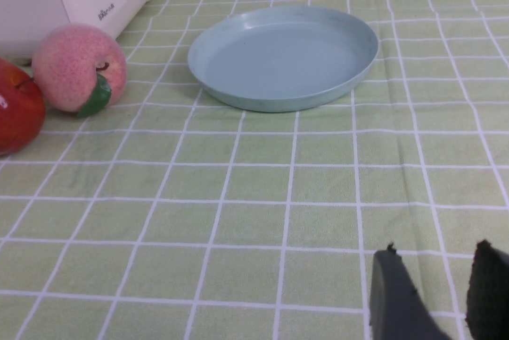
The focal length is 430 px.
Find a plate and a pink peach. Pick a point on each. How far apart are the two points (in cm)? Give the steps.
Plate: at (283, 58), depth: about 43.9 cm
Pink peach: at (77, 51), depth: about 35.3 cm
Difference in the image plane: about 17.3 cm
Depth difference = 43.9 - 35.3 = 8.6 cm
Straight-line distance = sqrt(difference in the image plane^2 + depth difference^2) = sqrt(17.3^2 + 8.6^2) = 19.3 cm
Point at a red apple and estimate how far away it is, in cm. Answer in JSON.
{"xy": [0, 98], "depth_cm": 32.9}
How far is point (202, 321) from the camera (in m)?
0.240
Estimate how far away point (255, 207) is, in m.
0.298
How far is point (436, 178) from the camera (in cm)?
30.1
